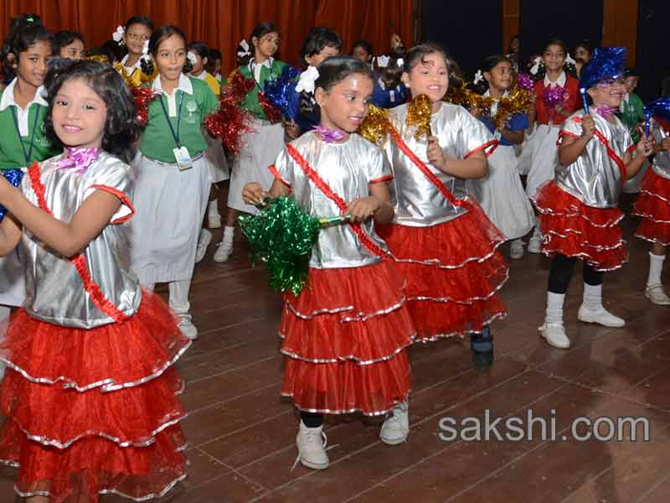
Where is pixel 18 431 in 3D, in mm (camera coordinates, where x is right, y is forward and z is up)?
(-970, 2562, -551)

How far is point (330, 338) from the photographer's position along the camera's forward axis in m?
3.02

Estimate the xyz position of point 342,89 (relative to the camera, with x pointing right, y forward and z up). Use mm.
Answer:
(25, 2968, 571)

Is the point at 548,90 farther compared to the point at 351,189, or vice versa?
the point at 548,90

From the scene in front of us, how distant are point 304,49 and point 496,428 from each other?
281cm

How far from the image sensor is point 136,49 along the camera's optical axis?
5466 mm

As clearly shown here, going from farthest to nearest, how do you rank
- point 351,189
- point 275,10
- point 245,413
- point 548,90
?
1. point 275,10
2. point 548,90
3. point 245,413
4. point 351,189

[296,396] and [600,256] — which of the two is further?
[600,256]

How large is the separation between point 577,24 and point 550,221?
260 inches

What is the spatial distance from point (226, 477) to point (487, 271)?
1533 millimetres

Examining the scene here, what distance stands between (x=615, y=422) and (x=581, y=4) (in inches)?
308

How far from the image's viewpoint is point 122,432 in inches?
96.4

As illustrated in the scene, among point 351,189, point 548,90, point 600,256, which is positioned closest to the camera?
point 351,189

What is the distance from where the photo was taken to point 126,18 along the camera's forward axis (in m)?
9.48

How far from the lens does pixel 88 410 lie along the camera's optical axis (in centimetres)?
244

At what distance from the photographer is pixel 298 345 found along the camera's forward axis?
121 inches

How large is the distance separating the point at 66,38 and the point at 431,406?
269 centimetres

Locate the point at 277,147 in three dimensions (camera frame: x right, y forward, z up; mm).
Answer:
(-449, 6566, 808)

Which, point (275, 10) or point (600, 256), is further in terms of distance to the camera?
point (275, 10)

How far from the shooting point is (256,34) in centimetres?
637

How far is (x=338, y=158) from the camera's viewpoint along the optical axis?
3.00 metres

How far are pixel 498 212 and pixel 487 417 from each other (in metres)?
2.79

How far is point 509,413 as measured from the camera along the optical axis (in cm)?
365
